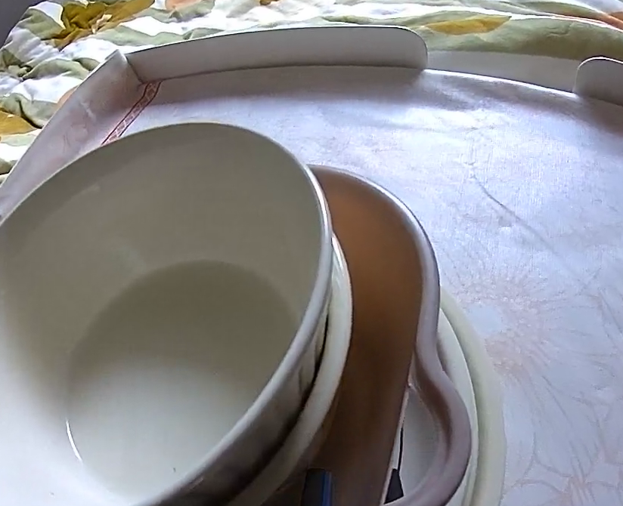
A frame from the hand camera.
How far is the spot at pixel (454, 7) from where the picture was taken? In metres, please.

0.77 meters

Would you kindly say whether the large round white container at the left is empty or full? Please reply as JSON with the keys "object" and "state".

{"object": "large round white container", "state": "empty"}

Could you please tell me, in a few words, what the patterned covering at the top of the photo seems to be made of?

Soft fabric

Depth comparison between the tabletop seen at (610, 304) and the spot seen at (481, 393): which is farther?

the tabletop

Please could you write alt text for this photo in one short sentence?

A stack of pale and brown dishes sits on a light floral surface with a raised edge, next to patterned fabric.

